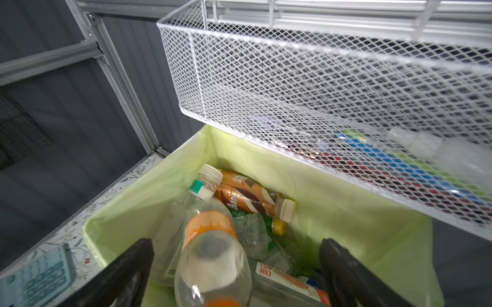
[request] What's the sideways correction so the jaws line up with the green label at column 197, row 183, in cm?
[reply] 6cm left
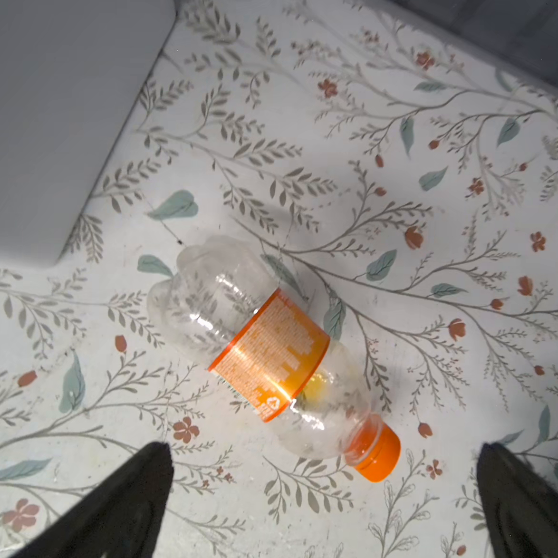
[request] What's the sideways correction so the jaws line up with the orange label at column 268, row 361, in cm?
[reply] 3cm left
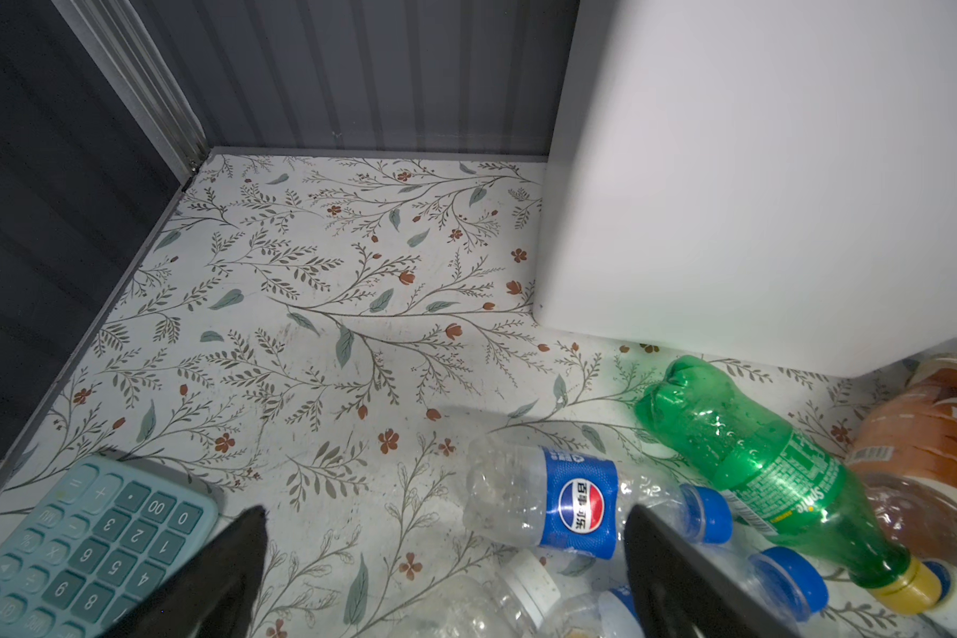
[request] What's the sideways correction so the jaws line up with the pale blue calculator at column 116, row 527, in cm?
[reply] 21cm left
